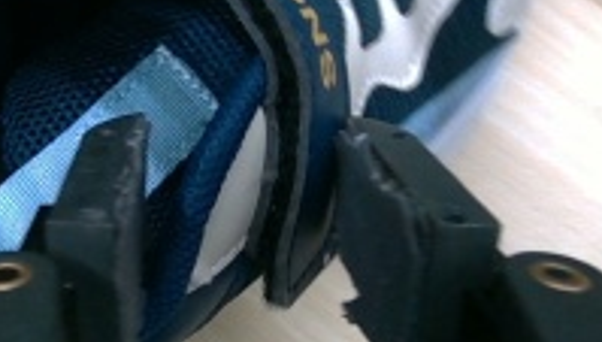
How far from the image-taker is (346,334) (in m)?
0.178

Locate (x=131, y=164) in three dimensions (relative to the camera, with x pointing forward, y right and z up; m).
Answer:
(0.084, -0.022, 0.001)

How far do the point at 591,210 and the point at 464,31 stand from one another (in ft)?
0.207

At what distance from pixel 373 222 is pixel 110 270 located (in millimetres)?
35

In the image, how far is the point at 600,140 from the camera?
7.85 inches

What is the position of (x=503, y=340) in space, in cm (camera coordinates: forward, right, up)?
(7.3, 2.0, -1.7)

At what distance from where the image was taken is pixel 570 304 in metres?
0.071

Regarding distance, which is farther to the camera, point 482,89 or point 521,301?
point 482,89

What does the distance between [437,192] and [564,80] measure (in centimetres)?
13.6

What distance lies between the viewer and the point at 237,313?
6.91 inches

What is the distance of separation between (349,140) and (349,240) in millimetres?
15

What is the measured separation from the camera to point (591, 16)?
20.7cm

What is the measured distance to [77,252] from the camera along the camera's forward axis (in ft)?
0.230

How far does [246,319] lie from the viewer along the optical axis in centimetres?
17.6

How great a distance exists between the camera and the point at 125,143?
8.8 cm

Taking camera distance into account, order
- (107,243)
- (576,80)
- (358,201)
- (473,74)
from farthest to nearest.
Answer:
(576,80), (473,74), (358,201), (107,243)

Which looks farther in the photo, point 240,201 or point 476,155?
point 476,155

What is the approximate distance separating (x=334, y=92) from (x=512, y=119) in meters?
0.106

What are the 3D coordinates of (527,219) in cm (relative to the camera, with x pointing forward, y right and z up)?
(19.2, 6.0, -1.3)

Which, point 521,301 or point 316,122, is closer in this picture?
point 521,301

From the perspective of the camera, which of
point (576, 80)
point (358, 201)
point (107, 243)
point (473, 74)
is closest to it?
point (107, 243)

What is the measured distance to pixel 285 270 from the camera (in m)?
0.112
